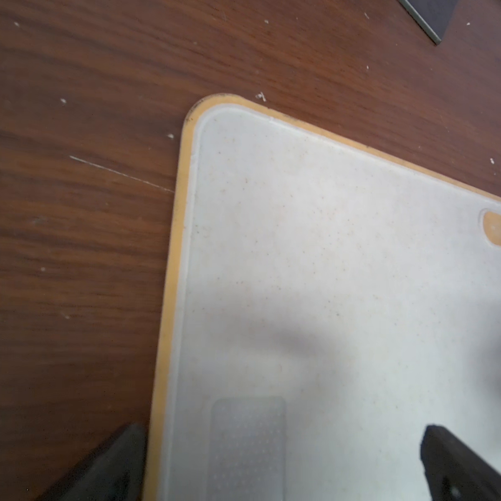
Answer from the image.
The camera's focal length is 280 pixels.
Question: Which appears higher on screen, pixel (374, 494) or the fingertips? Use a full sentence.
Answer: In the photo, the fingertips appear higher than pixel (374, 494).

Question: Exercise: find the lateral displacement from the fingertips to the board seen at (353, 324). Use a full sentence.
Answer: The horizontal offset in the image from the tool tip to the board is 35 mm to the right.

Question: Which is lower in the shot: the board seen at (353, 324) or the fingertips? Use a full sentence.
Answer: In the shot, the fingertips appear lower than the board seen at (353, 324).

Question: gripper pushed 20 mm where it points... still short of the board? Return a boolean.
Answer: true

